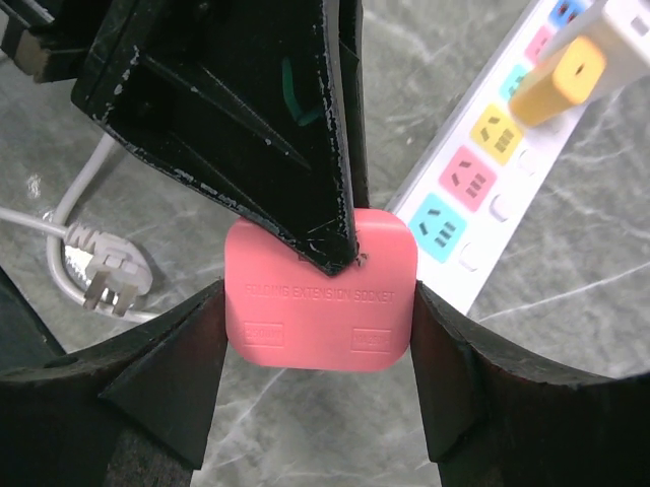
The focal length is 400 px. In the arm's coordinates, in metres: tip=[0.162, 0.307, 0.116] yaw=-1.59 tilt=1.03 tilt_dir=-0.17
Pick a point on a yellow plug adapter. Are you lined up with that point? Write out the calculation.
Yellow plug adapter: at (563, 81)
Going straight down, the gripper lands at: (318, 290)
Offset right in the picture ≈ 0.160 m
Offset up in the picture ≈ 0.127 m
Picture right, in the arm's axes = (cos(yaw), sin(yaw)) = (cos(-1.59), sin(-1.59)) = (-0.019, -1.000)
Picture up, in the arm's axes = (-sin(yaw), cos(yaw)) = (1.000, -0.019)
Move = offset right × picture right + offset up × picture up = 0.160 × (-0.019, -1.000) + 0.127 × (1.000, -0.019) = (0.124, -0.162) m
Goal = tip + move = (0.162, 0.307) + (0.124, -0.162) = (0.286, 0.145) m
Length of the move = √(0.124² + (-0.162)²) = 0.204 m
Lined up (within 0.02 m)? 0.204 ≥ 0.02, so no
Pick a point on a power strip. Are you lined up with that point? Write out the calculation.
Power strip: at (463, 200)
Going straight down, the gripper lands at: (318, 290)
Offset right in the picture ≈ 0.113 m
Offset up in the picture ≈ 0.059 m
Picture right, in the arm's axes = (cos(yaw), sin(yaw)) = (cos(-1.59), sin(-1.59)) = (-0.019, -1.000)
Picture up, in the arm's axes = (-sin(yaw), cos(yaw)) = (1.000, -0.019)
Move = offset right × picture right + offset up × picture up = 0.113 × (-0.019, -1.000) + 0.059 × (1.000, -0.019) = (0.057, -0.114) m
Goal = tip + move = (0.162, 0.307) + (0.057, -0.114) = (0.219, 0.193) m
Length of the move = √(0.057² + (-0.114)²) = 0.127 m
Lined up (within 0.02 m)? 0.127 ≥ 0.02, so no
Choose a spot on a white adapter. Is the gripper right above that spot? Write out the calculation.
White adapter: at (614, 24)
Going straight down, the gripper lands at: (318, 290)
Offset right in the picture ≈ 0.188 m
Offset up in the picture ≈ 0.160 m
Picture right, in the arm's axes = (cos(yaw), sin(yaw)) = (cos(-1.59), sin(-1.59)) = (-0.019, -1.000)
Picture up, in the arm's axes = (-sin(yaw), cos(yaw)) = (1.000, -0.019)
Move = offset right × picture right + offset up × picture up = 0.188 × (-0.019, -1.000) + 0.160 × (1.000, -0.019) = (0.156, -0.191) m
Goal = tip + move = (0.162, 0.307) + (0.156, -0.191) = (0.318, 0.116) m
Length of the move = √(0.156² + (-0.191)²) = 0.247 m
Lined up (within 0.02 m)? 0.247 ≥ 0.02, so no
